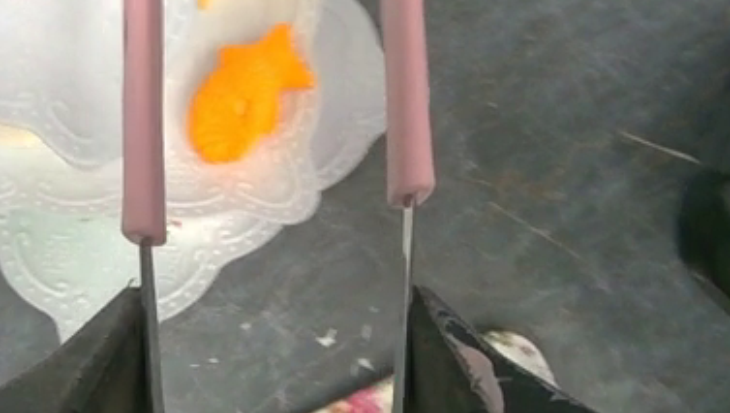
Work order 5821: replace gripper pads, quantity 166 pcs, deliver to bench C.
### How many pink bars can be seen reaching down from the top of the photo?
There are two pink bars.

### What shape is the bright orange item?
It is shaped like a fish.

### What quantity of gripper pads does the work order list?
166 pcs

### Depth ordering question: point <448, 72> in front of the orange biscuit near <248, 94> relative to the camera?
no

### what is distance of point <676, 70> to the camera
approx. 0.514m

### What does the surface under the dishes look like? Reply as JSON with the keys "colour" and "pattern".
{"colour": "dark grey", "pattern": "marbled with thin pale veins"}

